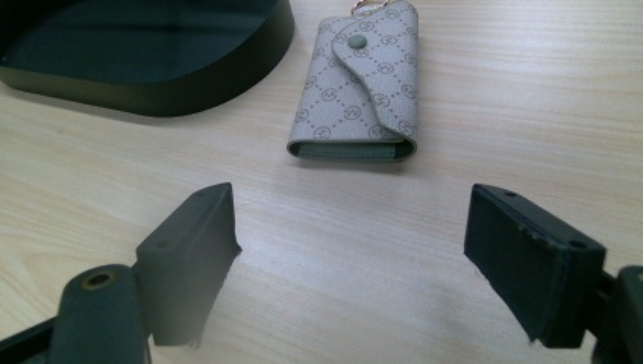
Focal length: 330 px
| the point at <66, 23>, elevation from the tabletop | 0 mm |
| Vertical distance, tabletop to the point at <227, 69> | 21 mm |
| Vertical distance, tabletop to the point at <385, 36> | 25 mm |
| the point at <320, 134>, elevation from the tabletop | 19 mm |
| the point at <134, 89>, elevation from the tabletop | 25 mm |
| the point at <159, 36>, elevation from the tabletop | 0 mm |
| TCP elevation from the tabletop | 44 mm |
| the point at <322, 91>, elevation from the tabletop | 21 mm |
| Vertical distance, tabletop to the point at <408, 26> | 23 mm |
